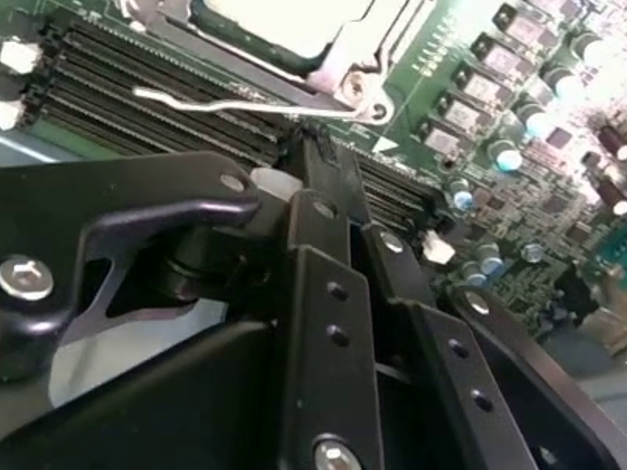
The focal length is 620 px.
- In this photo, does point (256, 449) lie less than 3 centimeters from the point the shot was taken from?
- Nope
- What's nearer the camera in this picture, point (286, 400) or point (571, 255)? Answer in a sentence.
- It's point (286, 400).
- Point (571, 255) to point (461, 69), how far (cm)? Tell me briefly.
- Around 9.1 centimeters, point to point.
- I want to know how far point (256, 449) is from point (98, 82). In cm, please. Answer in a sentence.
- That's roughly 15.4 centimeters.
